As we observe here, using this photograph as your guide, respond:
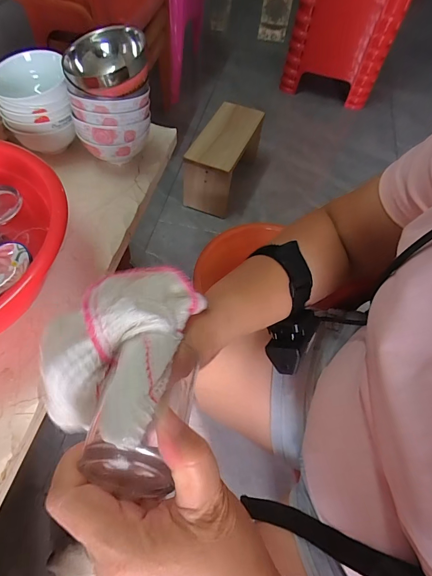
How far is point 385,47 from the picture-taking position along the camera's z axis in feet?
4.241

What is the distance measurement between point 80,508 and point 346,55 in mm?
1767

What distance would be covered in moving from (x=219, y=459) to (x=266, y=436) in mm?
388

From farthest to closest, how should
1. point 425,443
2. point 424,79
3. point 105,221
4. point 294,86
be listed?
point 424,79, point 294,86, point 105,221, point 425,443

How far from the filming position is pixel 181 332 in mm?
214

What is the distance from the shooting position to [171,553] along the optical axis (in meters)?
0.147

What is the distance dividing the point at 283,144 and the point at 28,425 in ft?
4.244

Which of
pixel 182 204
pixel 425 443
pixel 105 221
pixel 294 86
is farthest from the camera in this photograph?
pixel 294 86

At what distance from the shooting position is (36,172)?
15.26 inches

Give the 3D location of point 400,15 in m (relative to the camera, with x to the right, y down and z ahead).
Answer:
(0.633, -0.943, 1.218)

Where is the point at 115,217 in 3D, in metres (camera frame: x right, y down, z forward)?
(-0.146, -0.102, 0.475)

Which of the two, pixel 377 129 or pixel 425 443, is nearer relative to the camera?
pixel 425 443

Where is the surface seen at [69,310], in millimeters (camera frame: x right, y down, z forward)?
(-182, 28, 402)

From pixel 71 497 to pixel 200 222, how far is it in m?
0.999

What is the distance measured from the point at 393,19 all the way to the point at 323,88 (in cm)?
32.0

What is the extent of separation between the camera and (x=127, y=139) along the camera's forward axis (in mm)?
471

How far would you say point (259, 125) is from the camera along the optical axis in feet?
3.498

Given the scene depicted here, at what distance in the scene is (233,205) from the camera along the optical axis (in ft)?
3.617

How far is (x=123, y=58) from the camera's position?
0.458 meters

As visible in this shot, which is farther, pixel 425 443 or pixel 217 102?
pixel 217 102

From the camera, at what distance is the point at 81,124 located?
1.480 feet

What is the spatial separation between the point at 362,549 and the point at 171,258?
2.873ft

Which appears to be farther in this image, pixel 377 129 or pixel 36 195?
pixel 377 129
